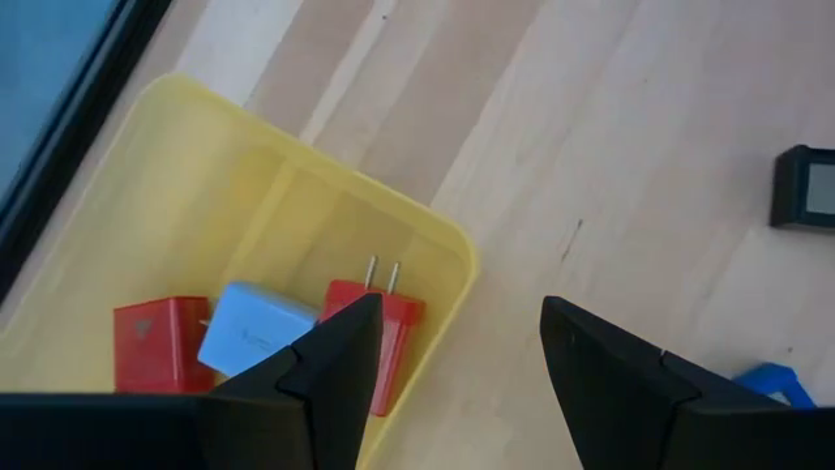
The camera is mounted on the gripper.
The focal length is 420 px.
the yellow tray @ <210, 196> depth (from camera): 10.3 inches
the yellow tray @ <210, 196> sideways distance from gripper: 5.6 inches left
